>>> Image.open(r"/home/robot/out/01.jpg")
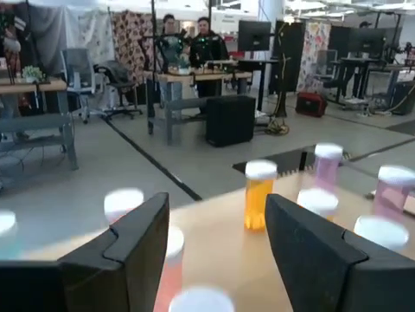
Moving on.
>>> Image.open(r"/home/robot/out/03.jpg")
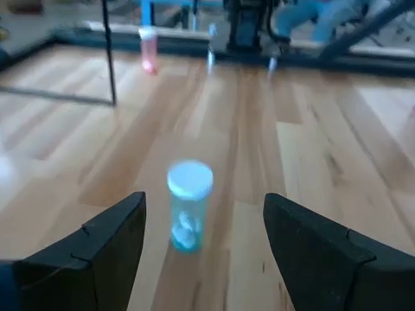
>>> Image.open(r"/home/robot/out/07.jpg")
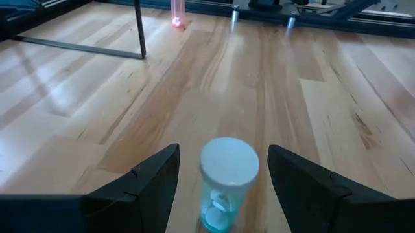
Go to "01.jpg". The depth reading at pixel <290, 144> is 3.39 m.
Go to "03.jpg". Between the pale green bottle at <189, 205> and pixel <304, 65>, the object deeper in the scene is pixel <304, 65>.
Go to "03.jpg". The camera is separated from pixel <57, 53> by 0.49 m.
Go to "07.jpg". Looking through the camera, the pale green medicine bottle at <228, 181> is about 0.09 m away.
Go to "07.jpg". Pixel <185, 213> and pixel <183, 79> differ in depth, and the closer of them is pixel <185, 213>.
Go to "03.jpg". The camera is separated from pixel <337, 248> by 0.07 m.
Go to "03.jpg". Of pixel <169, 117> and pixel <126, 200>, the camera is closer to pixel <126, 200>.
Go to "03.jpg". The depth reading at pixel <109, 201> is 0.22 m.
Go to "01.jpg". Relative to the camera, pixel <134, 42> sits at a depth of 3.69 m.
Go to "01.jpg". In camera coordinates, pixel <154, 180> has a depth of 2.42 m.
